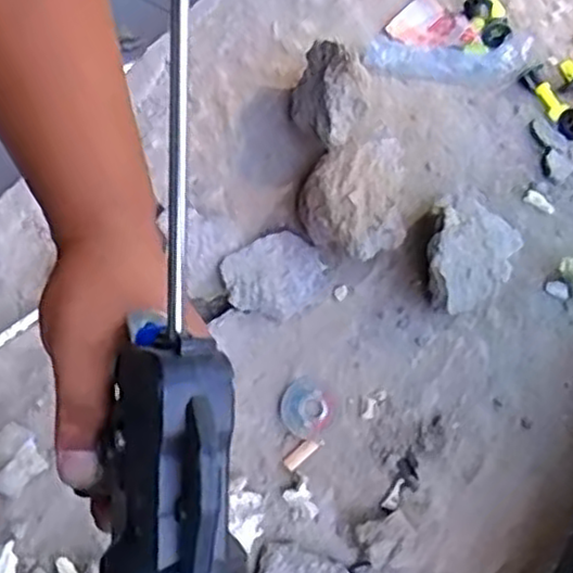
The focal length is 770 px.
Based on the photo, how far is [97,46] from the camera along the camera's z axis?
0.38 m

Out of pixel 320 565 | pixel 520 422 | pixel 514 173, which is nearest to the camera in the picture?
pixel 320 565

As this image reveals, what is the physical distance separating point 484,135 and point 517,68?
0.09m

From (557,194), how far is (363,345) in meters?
0.25

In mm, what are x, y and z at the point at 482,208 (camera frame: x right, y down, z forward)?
(181, -72, 710)

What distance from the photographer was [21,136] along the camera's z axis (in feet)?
1.29

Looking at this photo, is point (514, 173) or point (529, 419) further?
point (514, 173)

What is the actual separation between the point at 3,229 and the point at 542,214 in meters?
0.51

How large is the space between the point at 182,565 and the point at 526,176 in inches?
22.78

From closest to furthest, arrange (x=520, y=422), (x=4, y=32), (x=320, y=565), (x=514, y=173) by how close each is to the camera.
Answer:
(x=4, y=32) → (x=320, y=565) → (x=520, y=422) → (x=514, y=173)

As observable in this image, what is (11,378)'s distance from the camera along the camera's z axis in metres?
0.64

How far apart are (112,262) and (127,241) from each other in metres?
0.01

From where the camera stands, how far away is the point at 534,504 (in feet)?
2.03

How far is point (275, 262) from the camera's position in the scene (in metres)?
0.67

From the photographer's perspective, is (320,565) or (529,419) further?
(529,419)

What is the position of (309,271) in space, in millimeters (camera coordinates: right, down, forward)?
(20, -13, 671)

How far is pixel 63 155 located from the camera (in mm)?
386

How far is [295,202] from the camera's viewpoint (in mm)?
715

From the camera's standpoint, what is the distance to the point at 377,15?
2.746 feet

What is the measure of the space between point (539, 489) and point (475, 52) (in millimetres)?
448

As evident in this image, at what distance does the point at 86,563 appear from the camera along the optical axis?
1.894 ft

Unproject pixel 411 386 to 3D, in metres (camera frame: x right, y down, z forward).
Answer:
(0.106, 0.084, 0.655)

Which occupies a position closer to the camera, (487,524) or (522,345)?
(487,524)
